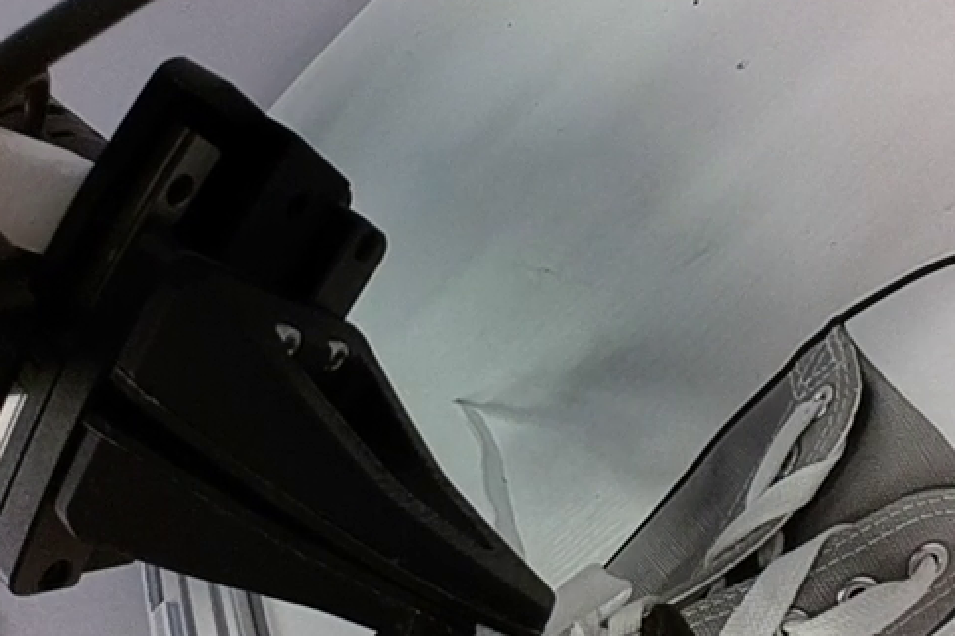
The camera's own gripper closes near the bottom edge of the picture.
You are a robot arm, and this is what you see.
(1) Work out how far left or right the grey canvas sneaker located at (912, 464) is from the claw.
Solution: Approximately 3.2 inches to the right.
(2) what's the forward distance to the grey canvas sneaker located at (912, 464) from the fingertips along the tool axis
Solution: Still 1.5 inches.
